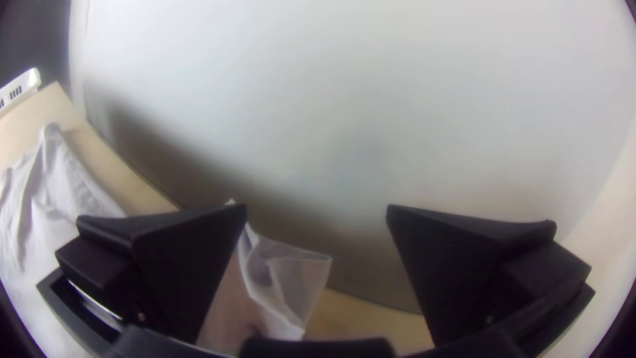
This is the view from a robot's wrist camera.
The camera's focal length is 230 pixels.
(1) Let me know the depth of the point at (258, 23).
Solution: 30.5 centimeters
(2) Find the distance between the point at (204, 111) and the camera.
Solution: 41.8 centimeters
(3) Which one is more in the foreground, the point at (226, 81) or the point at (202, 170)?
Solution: the point at (226, 81)
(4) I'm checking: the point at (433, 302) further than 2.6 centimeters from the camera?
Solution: yes
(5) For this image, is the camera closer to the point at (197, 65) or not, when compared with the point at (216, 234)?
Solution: no
